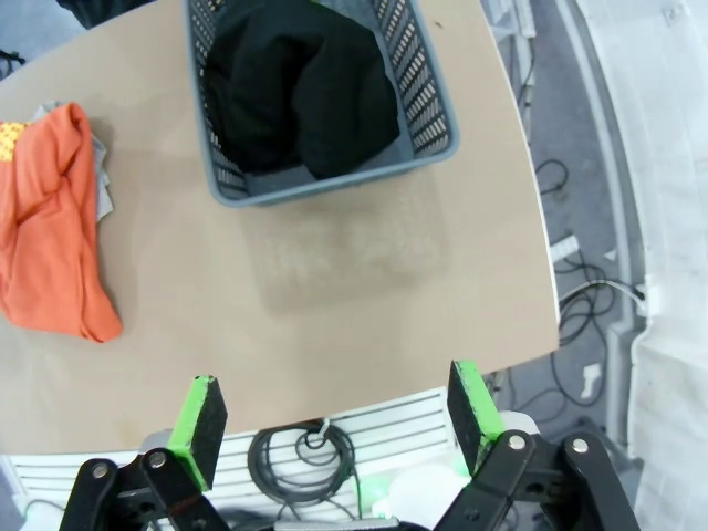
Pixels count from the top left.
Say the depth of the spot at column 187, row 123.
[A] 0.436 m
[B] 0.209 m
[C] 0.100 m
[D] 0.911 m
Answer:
[A]
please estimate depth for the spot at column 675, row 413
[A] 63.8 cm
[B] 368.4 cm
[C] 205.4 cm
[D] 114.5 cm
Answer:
[D]
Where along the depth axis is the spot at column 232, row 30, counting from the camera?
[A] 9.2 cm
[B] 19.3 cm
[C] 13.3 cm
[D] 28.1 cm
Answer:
[D]
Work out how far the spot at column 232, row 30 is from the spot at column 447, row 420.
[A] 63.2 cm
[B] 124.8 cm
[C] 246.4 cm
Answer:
[A]
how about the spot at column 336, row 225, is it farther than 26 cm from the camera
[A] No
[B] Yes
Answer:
[B]
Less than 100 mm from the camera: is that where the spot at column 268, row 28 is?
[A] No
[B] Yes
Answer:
[A]
